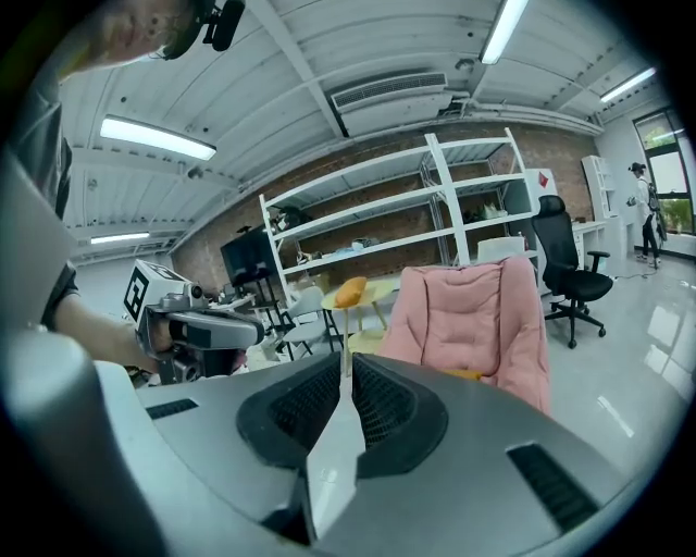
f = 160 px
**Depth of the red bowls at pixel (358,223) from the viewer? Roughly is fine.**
Red bowls not visible.

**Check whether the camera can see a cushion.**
Yes.

